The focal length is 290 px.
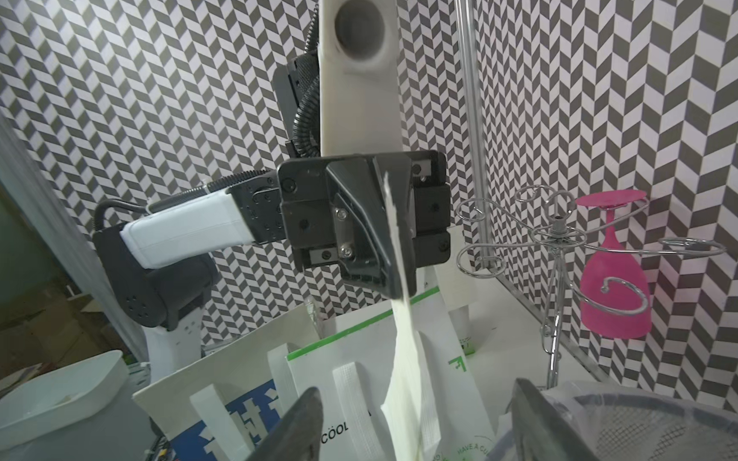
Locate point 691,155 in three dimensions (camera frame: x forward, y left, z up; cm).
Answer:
(27.5, -35.3, 7.8)

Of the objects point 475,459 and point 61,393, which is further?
point 61,393

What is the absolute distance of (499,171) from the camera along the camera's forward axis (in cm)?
68.7

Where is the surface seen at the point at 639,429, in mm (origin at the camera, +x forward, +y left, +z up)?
(180, -193, -133)

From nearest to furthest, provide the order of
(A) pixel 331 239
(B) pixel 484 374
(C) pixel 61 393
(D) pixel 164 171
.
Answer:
(A) pixel 331 239
(B) pixel 484 374
(D) pixel 164 171
(C) pixel 61 393

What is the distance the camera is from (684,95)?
0.273 m

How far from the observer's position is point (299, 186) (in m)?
0.165

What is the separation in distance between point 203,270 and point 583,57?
2.036 feet

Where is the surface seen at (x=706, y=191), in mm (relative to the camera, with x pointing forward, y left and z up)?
(267, -363, 41)

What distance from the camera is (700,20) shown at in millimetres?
248

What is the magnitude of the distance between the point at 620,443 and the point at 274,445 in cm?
25.7

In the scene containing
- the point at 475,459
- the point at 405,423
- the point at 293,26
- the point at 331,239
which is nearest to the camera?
the point at 405,423

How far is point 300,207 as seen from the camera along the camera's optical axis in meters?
0.171

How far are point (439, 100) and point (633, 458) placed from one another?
2.404ft

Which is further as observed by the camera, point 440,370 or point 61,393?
point 61,393

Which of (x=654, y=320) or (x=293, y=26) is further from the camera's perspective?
(x=293, y=26)

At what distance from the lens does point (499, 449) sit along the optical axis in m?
0.187

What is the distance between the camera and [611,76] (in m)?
0.351

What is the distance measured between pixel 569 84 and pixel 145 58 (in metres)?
0.832

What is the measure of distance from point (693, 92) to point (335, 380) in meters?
0.482

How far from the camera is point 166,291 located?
15.27 inches

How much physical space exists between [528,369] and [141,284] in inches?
25.07

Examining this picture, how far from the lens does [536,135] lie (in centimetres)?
52.4
